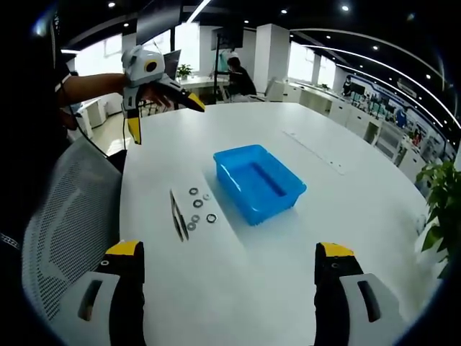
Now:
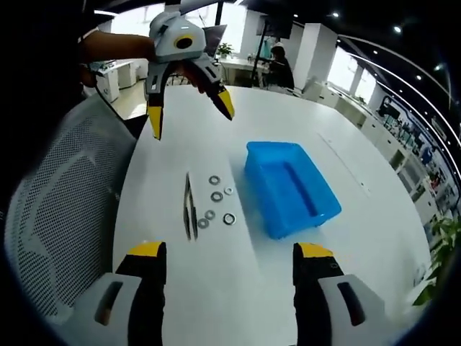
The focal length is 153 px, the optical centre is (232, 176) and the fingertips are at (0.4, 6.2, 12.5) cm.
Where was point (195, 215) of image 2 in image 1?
[183, 221]
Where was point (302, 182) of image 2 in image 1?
[269, 174]
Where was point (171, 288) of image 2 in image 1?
[169, 286]
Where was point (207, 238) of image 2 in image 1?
[197, 237]
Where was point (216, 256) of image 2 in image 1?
[207, 249]
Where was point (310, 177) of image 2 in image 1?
[273, 169]
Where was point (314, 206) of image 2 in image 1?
[283, 192]
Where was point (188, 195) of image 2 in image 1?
[174, 207]
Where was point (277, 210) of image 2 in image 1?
[247, 200]
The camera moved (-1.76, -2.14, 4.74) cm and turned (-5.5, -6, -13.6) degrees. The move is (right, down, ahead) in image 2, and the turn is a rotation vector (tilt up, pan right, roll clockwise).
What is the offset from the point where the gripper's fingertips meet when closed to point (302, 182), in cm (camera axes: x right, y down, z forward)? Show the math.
Same point in image 1: (269, 174)
Lens distortion: too large to triangulate
Depth by eye ≈ 27.3 cm
Right of the camera ≈ 13.5 cm
Down from the camera ≈ 1.1 cm
Offset = (right, down, depth) - fingertips = (13.5, 1.1, 27.3) - (0.4, 6.2, 12.5) = (13.1, -5.1, 14.8) cm
Between the fingers? no
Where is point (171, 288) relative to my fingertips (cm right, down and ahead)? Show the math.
Same point in image 1: (169, 286)
Lens distortion: too large to triangulate
Depth by eye ≈ 13.6 cm
Right of the camera ≈ -7.3 cm
Down from the camera ≈ 13.5 cm
Offset = (right, down, depth) - fingertips = (-7.3, 13.5, 13.6) - (0.4, 6.2, 12.5) = (-7.7, 7.3, 1.1) cm
Between the fingers? no
